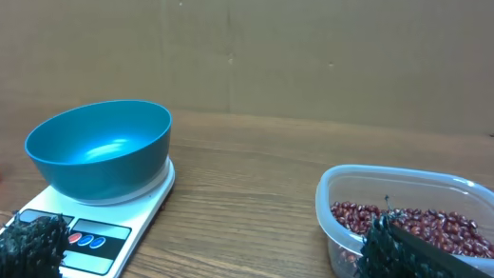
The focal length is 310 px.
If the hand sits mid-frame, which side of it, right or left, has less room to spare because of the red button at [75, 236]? Left.
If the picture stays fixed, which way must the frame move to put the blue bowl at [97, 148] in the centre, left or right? Left.
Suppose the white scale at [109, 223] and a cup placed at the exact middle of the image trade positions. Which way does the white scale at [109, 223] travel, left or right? Right.
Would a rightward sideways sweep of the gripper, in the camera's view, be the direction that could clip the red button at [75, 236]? No.
